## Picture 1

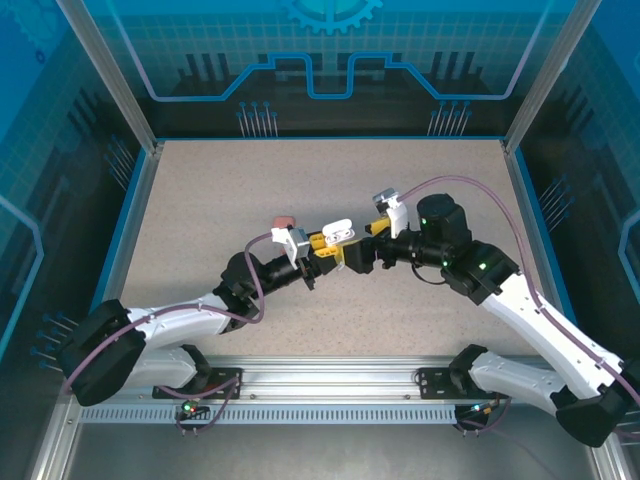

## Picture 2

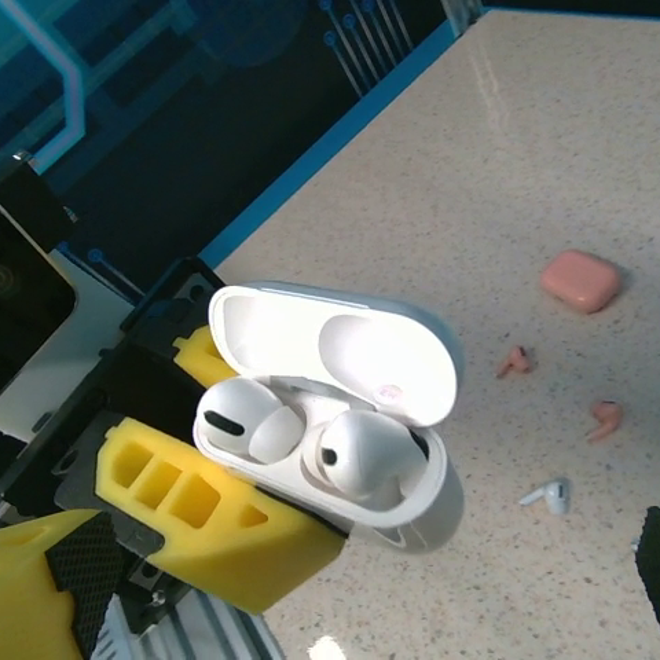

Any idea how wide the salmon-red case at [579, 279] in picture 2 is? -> 0.056 m.
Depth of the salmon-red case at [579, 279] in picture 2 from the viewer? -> 0.430 m.
